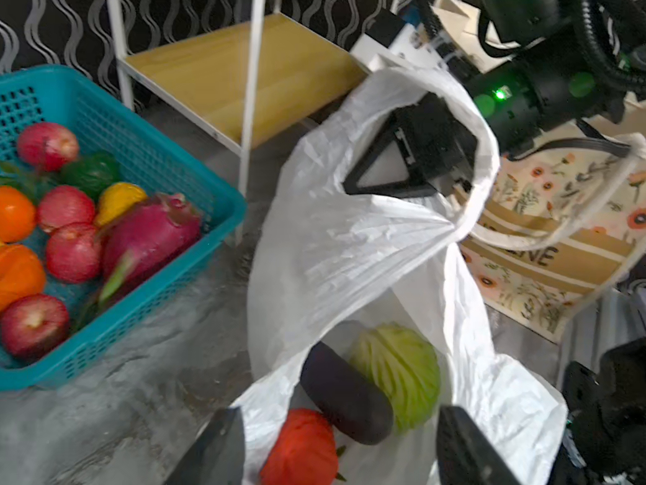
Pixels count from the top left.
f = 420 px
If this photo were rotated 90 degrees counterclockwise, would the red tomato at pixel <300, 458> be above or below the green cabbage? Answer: below
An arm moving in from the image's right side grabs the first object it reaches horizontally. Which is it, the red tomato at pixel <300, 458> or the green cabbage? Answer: the green cabbage
